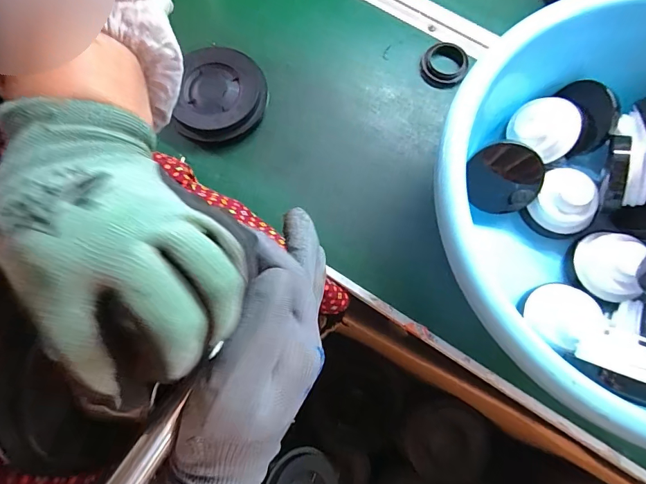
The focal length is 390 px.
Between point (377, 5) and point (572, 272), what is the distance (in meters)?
0.395

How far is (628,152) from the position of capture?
1.206ft

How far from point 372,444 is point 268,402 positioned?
0.447 meters

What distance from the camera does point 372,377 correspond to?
594 mm

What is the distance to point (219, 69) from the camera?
45.4 centimetres

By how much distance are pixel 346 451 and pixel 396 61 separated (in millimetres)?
539

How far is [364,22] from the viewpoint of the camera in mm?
494

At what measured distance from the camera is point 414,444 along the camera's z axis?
566mm

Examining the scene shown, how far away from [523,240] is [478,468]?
0.337 m

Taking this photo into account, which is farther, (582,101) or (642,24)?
(582,101)

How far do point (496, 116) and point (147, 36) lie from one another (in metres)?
0.364

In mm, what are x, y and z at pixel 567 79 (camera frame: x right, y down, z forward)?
(258, -172, 407)

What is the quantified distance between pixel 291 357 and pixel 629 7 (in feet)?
1.386

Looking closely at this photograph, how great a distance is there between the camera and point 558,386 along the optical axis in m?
0.267

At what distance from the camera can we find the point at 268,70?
1.556ft

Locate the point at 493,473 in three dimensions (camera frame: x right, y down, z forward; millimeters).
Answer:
(232, 315, 525)

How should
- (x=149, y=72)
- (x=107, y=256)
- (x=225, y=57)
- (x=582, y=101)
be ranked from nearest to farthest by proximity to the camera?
(x=107, y=256) < (x=149, y=72) < (x=582, y=101) < (x=225, y=57)

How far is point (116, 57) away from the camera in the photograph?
8.26 inches

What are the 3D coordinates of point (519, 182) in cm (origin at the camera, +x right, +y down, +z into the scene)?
(23.4, -7.1, 45.8)

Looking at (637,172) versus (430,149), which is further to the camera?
(430,149)

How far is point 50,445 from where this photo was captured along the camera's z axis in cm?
20.0

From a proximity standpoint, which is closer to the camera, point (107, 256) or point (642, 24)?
point (107, 256)

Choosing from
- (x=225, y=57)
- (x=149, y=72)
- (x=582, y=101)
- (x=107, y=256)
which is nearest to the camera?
(x=107, y=256)
